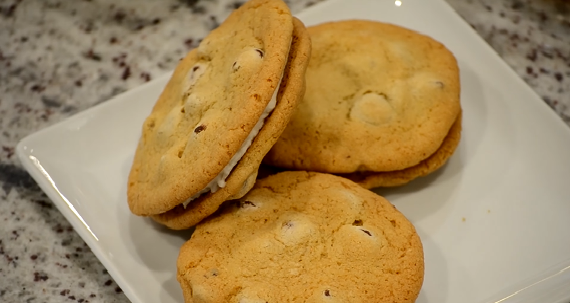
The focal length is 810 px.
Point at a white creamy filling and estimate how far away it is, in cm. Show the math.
Location: (240, 153)
Edge pixels: (185, 207), (282, 75)
Apparent size = √((282 - 185)² + (207 - 75)²) = 164 px
Real size ≈ 5.2 cm
Depth = focal length × real size / apparent size = 810 × 5.2 / 164 = 25.7 cm
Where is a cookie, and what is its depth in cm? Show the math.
Location: (259, 144)
Edge pixels: (182, 229), (310, 43)
Apparent size = √((310 - 182)² + (229 - 43)²) = 226 px
Real size ≈ 7.2 cm
Depth = focal length × real size / apparent size = 810 × 7.2 / 226 = 25.8 cm
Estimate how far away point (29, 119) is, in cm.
35.2
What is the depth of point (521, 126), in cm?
31.3
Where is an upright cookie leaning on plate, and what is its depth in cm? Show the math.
Location: (373, 104)
Edge pixels: (264, 160), (456, 66)
Apparent size = √((456 - 264)² + (160 - 66)²) = 214 px
Real size ≈ 7.8 cm
Depth = focal length × real size / apparent size = 810 × 7.8 / 214 = 29.5 cm
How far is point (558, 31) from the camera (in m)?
0.38
